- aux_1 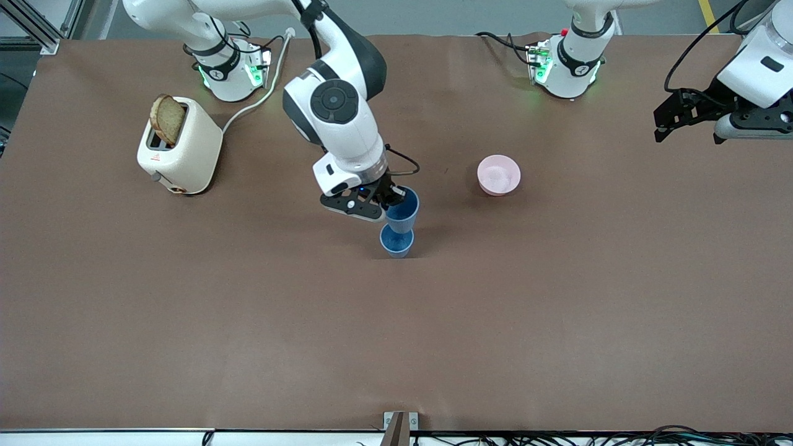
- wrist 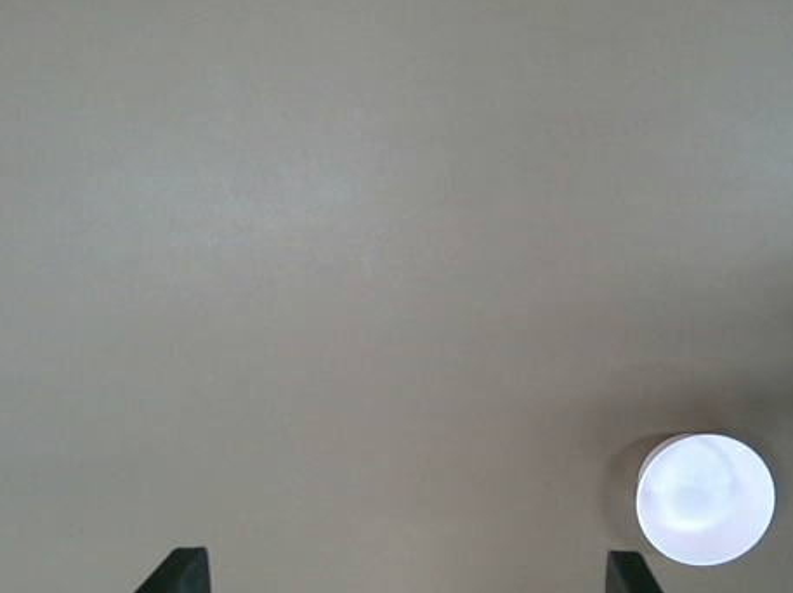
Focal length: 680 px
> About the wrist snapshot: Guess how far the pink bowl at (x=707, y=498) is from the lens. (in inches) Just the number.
24.6
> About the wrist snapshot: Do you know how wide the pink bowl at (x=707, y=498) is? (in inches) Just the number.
4.9
